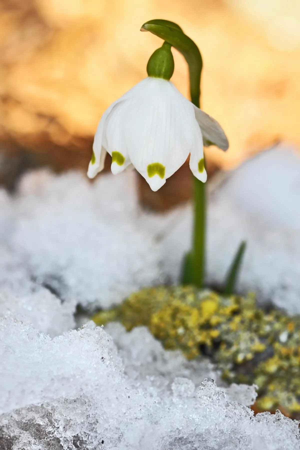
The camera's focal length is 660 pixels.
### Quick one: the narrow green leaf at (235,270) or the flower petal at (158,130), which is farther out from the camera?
the narrow green leaf

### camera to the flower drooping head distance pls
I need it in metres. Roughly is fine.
~0.13 m

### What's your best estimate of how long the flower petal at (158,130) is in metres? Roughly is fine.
~0.02 m

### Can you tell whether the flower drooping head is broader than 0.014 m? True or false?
true

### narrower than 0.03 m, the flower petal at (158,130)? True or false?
true

